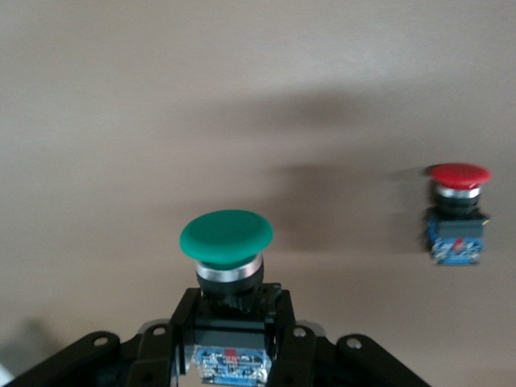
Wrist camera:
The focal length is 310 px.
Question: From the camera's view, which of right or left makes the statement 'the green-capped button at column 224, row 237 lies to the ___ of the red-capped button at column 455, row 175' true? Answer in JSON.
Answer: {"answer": "left"}

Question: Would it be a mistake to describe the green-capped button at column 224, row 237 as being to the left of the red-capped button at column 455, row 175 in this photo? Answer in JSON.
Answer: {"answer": "no"}

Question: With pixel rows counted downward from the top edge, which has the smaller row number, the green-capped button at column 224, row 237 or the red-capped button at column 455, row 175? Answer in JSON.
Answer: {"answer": "the red-capped button"}

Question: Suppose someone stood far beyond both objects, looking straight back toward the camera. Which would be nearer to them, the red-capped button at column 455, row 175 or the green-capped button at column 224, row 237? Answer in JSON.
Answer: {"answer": "the red-capped button"}

